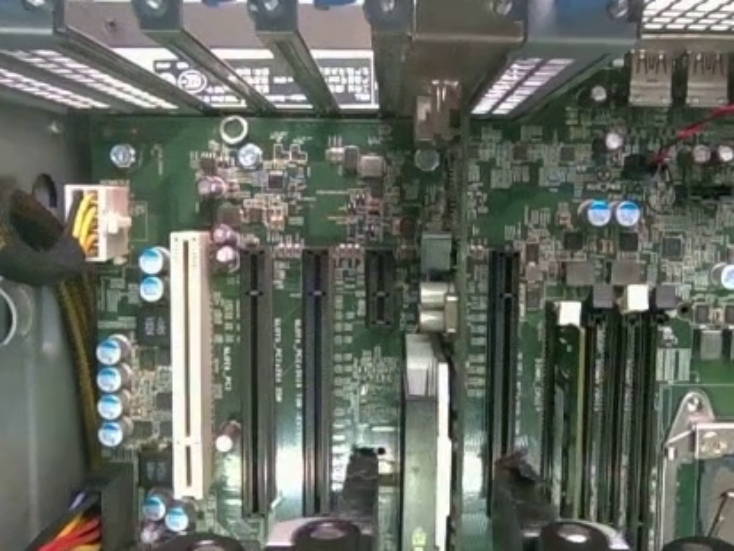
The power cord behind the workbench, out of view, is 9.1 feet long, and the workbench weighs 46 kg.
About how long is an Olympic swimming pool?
50 metres
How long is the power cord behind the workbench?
9.1 feet
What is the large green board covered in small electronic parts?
It is a computer motherboard.
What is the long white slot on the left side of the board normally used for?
It is used for plugging an expansion card into a computer.
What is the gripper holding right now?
Nothing
So is pixel [173, 402] further from the camera than 100 millimeters, would you say?
yes
